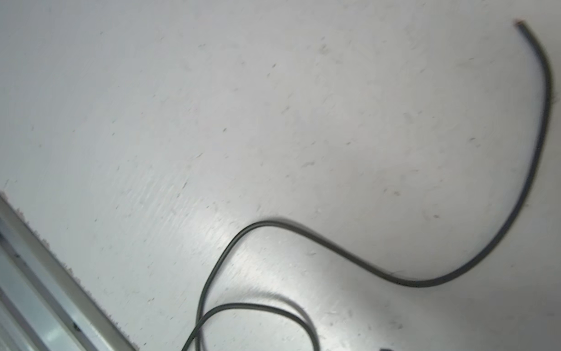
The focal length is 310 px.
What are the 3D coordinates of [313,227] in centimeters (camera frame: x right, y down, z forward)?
(1.9, 2.9, 17.1)

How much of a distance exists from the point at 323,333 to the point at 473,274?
81 millimetres

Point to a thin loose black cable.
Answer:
(405,282)

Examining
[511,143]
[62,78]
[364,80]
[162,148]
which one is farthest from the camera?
[62,78]

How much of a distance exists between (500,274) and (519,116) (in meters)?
0.072

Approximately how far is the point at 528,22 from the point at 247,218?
0.560ft

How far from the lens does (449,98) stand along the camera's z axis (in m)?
0.158

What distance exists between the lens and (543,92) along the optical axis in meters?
0.145

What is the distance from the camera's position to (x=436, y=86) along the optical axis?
0.529 ft

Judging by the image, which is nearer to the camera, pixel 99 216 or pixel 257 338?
pixel 257 338

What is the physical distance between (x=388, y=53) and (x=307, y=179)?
0.258ft

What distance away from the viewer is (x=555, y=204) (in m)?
0.138

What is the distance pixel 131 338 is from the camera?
198 millimetres

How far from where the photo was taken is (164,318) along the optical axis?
0.193 metres

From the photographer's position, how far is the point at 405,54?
168 mm

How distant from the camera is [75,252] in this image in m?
0.221

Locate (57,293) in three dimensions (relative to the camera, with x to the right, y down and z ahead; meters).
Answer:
(-0.162, 0.081, 0.216)

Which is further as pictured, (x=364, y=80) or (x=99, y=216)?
(x=99, y=216)
